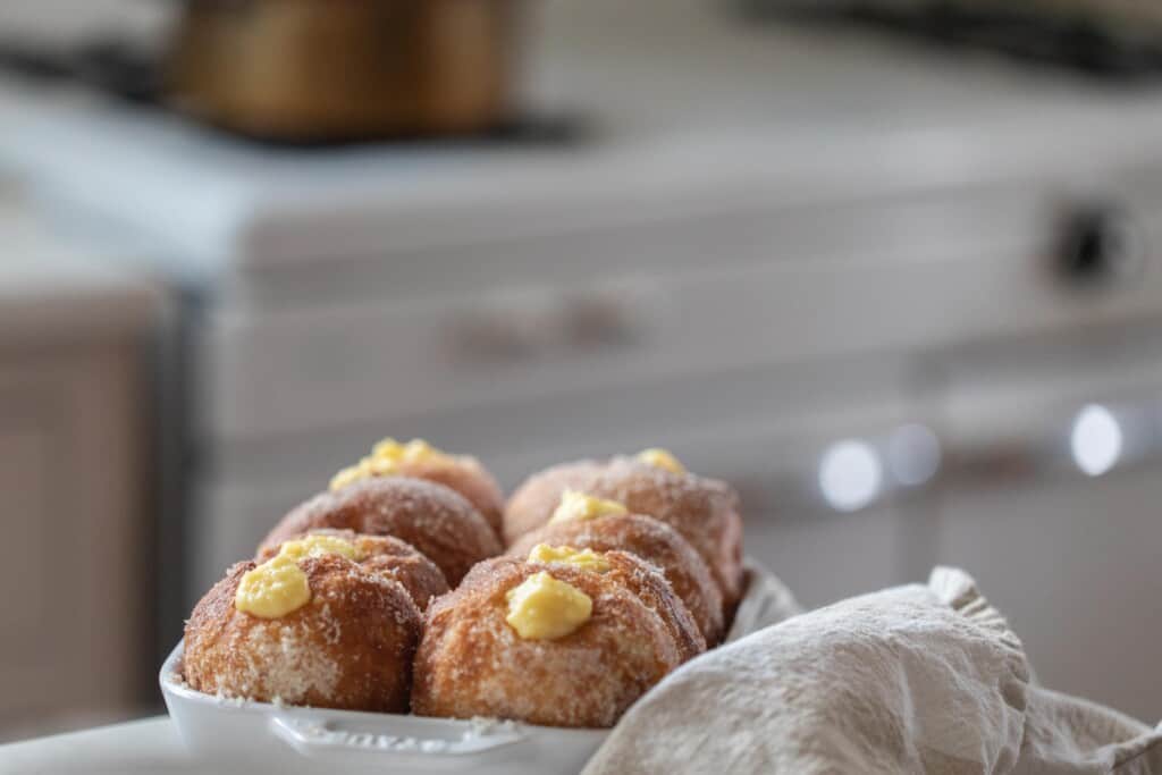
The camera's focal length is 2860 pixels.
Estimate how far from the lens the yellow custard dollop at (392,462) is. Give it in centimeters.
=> 88.1cm.
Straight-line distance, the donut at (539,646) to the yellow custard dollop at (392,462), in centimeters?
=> Somewhere around 15.2cm.
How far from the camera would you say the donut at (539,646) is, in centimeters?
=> Roughly 74.4cm.
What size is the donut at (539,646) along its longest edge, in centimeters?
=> I make the donut at (539,646) about 6.8cm.
